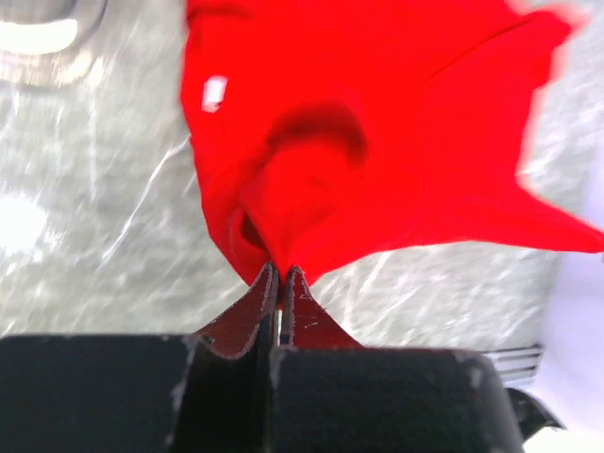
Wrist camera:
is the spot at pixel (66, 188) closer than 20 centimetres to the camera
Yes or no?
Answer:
No.
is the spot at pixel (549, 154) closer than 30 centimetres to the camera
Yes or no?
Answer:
No.
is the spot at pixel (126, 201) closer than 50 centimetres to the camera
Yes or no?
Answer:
Yes.
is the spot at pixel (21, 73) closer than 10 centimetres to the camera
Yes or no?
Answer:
No.
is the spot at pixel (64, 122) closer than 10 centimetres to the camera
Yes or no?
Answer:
No.
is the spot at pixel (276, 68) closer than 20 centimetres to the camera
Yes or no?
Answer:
No.
